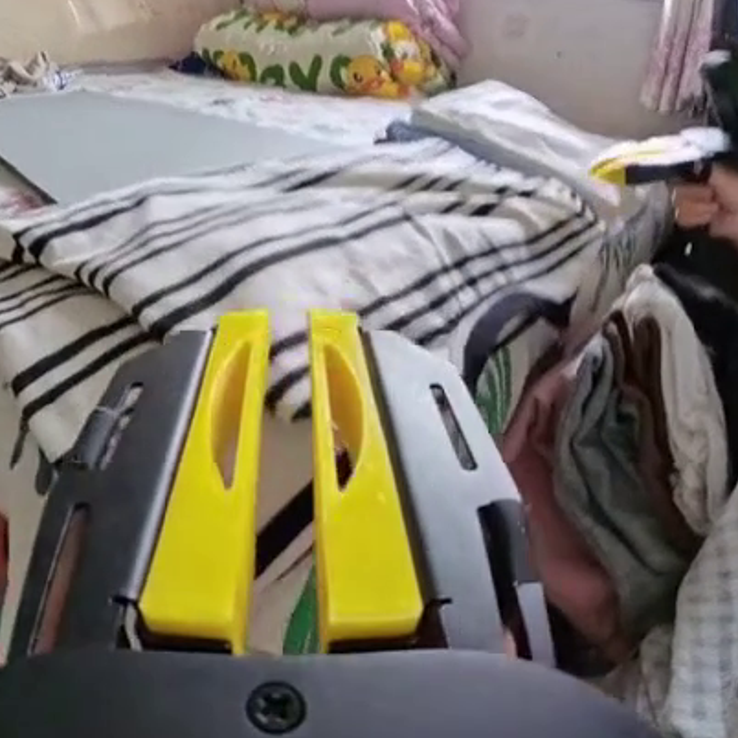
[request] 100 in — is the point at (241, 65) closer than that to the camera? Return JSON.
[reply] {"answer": true}
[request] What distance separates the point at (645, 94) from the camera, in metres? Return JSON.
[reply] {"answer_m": 1.775}
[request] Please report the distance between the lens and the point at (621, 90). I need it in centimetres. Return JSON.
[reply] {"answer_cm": 192.0}
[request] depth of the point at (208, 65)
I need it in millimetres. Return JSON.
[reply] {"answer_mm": 2205}
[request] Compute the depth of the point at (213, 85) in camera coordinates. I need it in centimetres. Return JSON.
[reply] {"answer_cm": 182.0}
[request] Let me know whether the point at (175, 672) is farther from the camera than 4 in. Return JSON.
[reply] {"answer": false}
